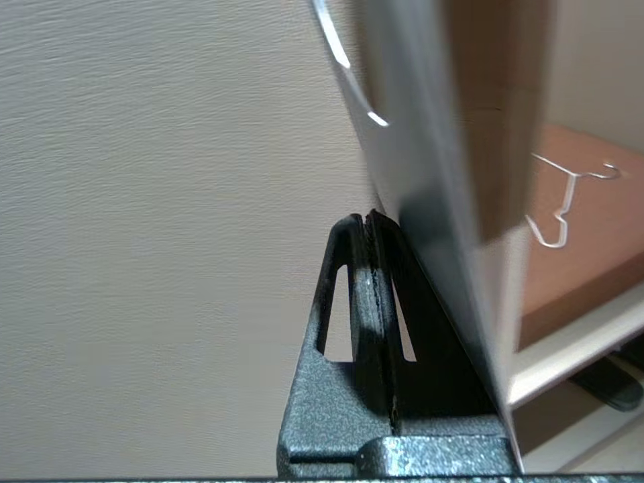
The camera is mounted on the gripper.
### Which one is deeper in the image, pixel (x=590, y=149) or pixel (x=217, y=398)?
Pixel (x=590, y=149)

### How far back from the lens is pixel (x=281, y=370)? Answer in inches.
Approx. 9.1 inches

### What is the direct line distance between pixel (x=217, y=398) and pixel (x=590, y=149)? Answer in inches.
Approx. 37.7 inches

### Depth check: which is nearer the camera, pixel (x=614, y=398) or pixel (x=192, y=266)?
Pixel (x=192, y=266)

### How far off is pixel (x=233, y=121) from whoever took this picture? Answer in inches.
Approx. 7.0 inches

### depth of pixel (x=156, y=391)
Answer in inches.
Approx. 8.1 inches

